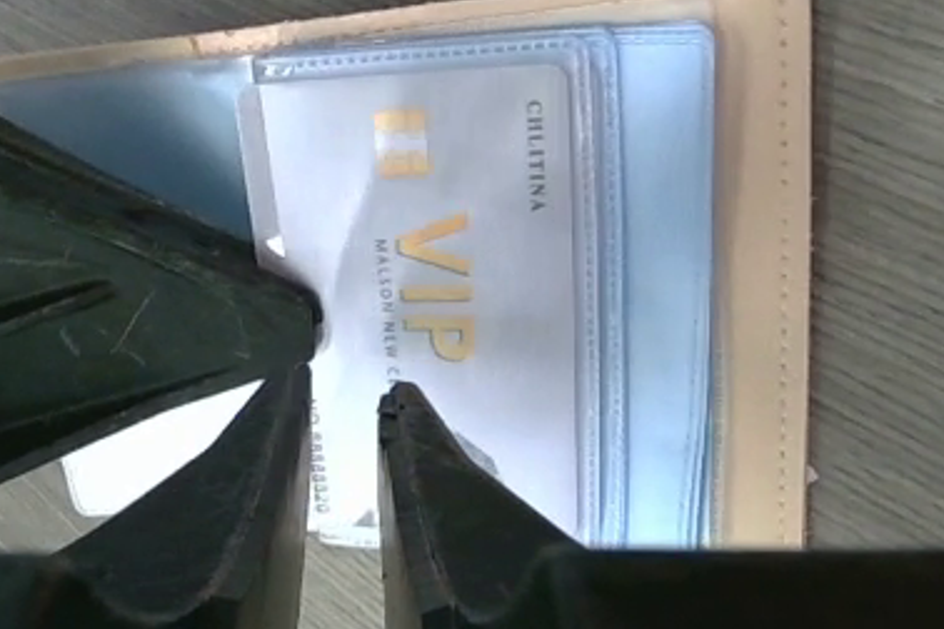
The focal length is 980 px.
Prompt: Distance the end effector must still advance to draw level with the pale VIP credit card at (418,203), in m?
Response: About 0.031 metres along the axis.

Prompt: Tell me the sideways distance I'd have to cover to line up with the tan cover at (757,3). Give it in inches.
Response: Best guess: 2.5 inches to the right.

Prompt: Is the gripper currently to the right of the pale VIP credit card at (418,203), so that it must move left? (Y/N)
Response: N

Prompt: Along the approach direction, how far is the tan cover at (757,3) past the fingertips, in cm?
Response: It's 4.3 centimetres.

